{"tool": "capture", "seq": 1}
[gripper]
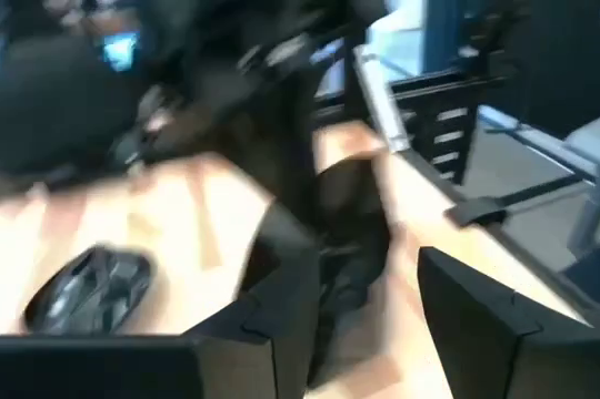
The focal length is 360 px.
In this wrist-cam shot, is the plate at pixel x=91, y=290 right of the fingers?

nope

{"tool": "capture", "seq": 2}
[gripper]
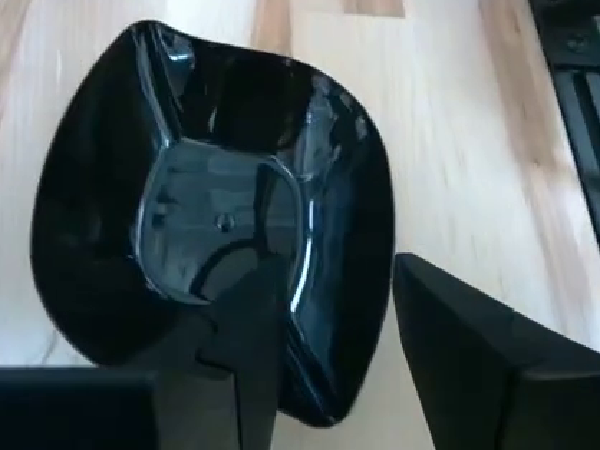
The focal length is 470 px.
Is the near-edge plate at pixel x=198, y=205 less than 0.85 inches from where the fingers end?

nope

